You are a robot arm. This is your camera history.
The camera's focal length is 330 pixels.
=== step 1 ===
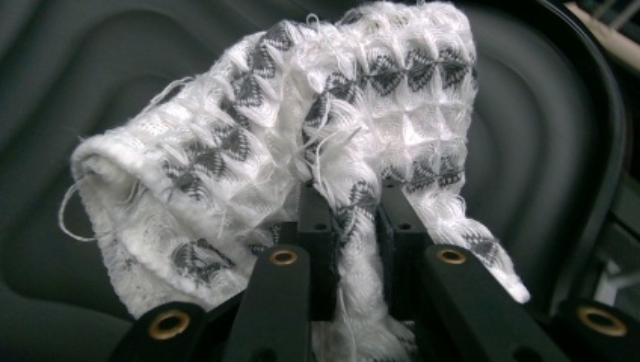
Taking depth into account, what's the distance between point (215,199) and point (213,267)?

roughly 2.1 cm

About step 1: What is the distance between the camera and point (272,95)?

roughly 10.8 cm

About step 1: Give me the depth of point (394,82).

roughly 10.5 cm

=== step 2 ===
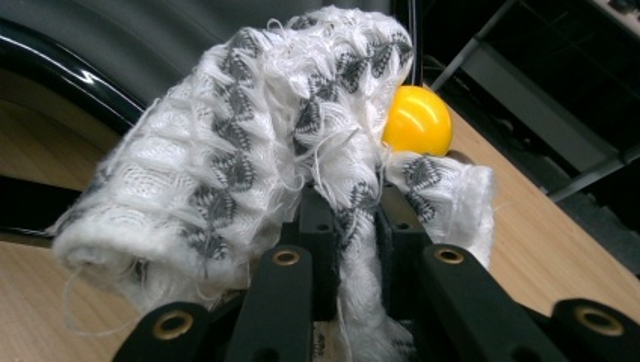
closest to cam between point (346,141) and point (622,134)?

point (346,141)

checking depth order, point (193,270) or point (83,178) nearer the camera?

point (193,270)

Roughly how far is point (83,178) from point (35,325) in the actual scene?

roughly 7.9 cm

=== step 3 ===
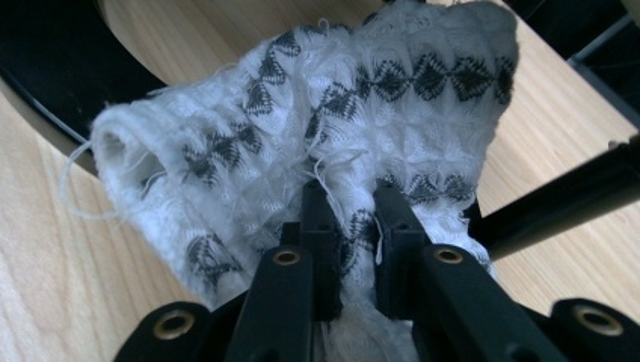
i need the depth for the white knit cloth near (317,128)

roughly 8.9 cm

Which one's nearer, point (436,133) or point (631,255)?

point (436,133)

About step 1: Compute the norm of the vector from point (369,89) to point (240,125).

roughly 4.3 cm

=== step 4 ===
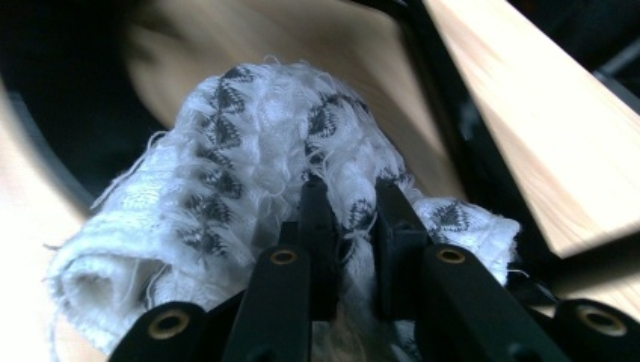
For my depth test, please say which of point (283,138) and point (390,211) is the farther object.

point (283,138)

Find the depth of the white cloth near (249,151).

roughly 9.5 cm

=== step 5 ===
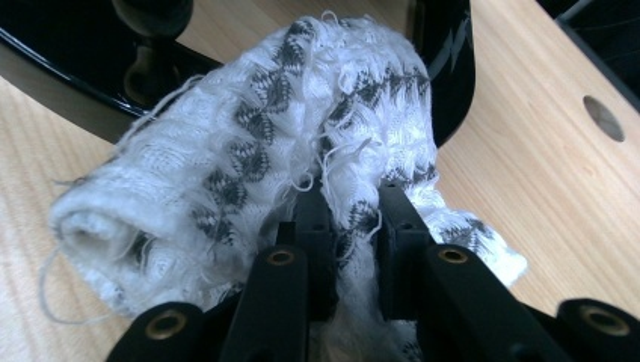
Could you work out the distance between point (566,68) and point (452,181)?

roughly 24.0 cm

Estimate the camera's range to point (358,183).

roughly 8.8 cm

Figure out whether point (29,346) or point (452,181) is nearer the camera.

point (29,346)

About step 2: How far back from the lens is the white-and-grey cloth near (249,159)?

roughly 9.4 cm

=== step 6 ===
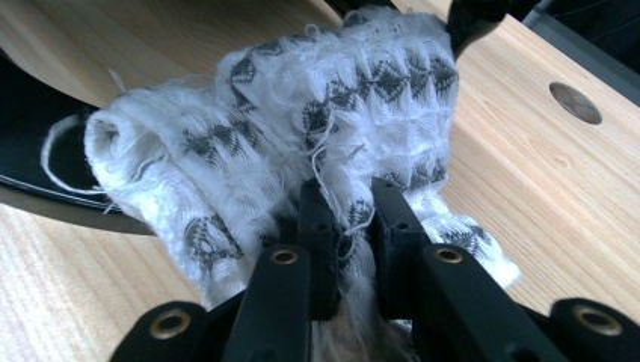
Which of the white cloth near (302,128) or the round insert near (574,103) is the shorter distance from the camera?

the white cloth

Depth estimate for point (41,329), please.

roughly 8.6 cm

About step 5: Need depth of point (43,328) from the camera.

roughly 7.6 cm

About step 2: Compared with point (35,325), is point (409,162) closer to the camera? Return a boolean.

true

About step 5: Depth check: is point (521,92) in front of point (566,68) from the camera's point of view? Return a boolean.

true

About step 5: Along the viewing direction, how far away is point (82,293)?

roughly 7.9 cm

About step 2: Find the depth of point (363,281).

roughly 8.1 cm

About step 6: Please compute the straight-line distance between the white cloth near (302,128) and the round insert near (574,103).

roughly 28.3 cm

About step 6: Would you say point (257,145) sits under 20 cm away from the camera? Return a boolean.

true

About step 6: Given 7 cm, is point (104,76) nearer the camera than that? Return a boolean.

false

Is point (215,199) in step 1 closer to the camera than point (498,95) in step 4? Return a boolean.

true

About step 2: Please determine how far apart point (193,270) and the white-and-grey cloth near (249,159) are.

roughly 3.4 cm

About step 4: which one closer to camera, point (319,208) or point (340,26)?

point (319,208)

